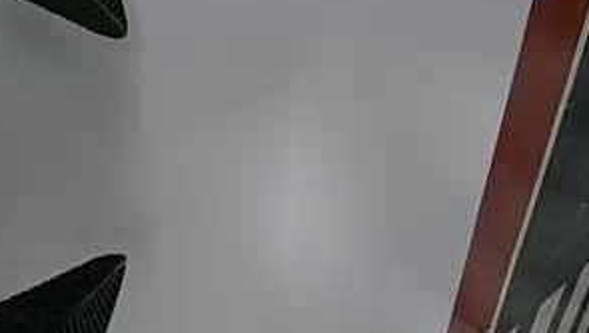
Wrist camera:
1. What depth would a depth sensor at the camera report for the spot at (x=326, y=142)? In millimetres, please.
308
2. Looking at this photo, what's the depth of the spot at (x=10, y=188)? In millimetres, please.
197
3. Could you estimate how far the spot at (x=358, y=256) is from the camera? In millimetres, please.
390
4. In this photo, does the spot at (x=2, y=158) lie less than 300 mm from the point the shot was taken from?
yes
